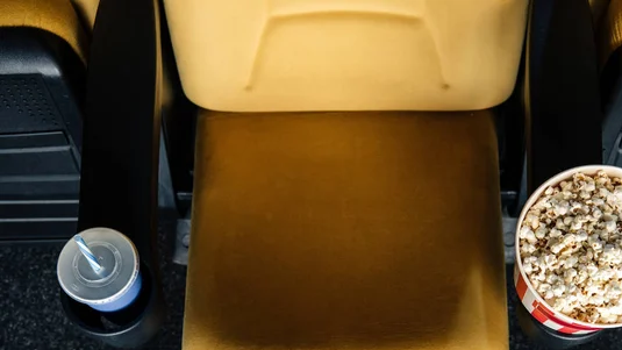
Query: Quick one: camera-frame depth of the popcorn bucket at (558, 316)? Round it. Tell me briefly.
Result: About 1.5 metres.
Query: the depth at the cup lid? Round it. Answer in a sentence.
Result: It's 1.5 metres away.
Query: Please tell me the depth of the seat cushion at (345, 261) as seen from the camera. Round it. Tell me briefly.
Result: Estimated at 1.7 metres.
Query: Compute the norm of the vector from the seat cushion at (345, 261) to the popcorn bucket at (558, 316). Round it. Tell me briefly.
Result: Approximately 0.3 metres.
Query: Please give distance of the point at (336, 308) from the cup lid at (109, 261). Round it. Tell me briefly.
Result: Straight line: 0.3 metres.
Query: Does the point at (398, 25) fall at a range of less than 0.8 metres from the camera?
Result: No.
